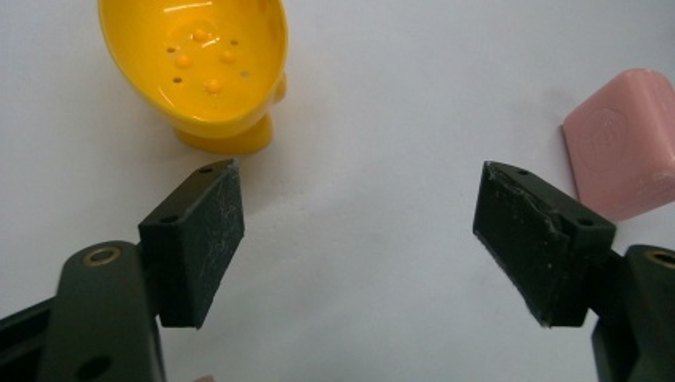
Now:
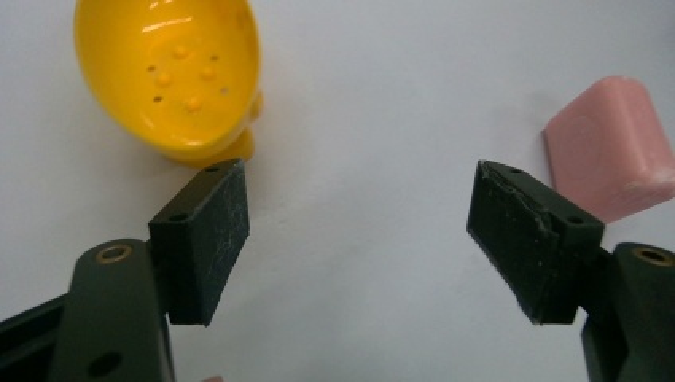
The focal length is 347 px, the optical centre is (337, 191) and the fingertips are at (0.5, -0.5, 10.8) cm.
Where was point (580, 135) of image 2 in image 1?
[602, 128]
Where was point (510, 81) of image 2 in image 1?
[525, 77]
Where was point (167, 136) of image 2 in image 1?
[187, 115]
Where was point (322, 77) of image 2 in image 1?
[341, 66]
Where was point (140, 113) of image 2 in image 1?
[160, 91]
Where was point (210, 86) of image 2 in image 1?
[231, 69]
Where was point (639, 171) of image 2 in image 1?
[668, 160]
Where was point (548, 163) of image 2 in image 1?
[567, 157]
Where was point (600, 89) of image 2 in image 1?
[624, 82]
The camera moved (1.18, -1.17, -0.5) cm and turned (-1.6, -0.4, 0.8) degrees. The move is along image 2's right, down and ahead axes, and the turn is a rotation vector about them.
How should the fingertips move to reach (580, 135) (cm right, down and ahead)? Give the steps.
Match in image 1: (602, 128)
Lens distortion: small
Corrected for the turn = (602, 128) rotated by (1.6, 0.4, -0.8) degrees = (606, 114)
Shift in x = 606 - 580 = 26 px
Pixels from centre = 606 - 337 = 269 px
Depth = (focal length · move right - pixels from centre · move ahead) / shift = (347 · 1.18 - 269 · (-0.5)) / 26 = (409.46 - (-134.5)) / 26 = 543.96 / 26 = 20.9 cm
Right of the camera ≈ 14.8 cm
Down from the camera ≈ -3.4 cm
Offset = (right, down, depth) - fingertips = (14.8, -3.4, 20.9) - (0.5, -0.5, 10.8) = (14.3, -2.9, 10.1) cm
Is that point where the fingertips would close? no
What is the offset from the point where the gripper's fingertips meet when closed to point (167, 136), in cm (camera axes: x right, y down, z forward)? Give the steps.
Match in image 1: (187, 115)
Lens distortion: small
Corrected for the turn = (187, 115) rotated by (1.6, 0.4, -0.8) degrees = (188, 107)
Shift in y = 107 - 136 = -29 px
Pixels from centre = 107 - 191 = -84 px
Depth = (focal length · move down - pixels from centre · move ahead) / shift = (347 · (-1.17) - (-84) · (-0.5)) / (-29) = (-405.99 - 42) / (-29) = -447.99 / (-29) = 15.4 cm
Right of the camera = (x - centre x) · depth / focal length = (167 - 337) · 15.4 / 347 = -7.5 cm
Down from the camera = (y - centre y) · depth / focal length = (136 - 191) · 15.4 / 347 = -2.4 cm
Offset = (right, down, depth) - fingertips = (-7.5, -2.4, 15.4) - (0.5, -0.5, 10.8) = (-8.0, -1.9, 4.6) cm
Is that point where the fingertips would close? no
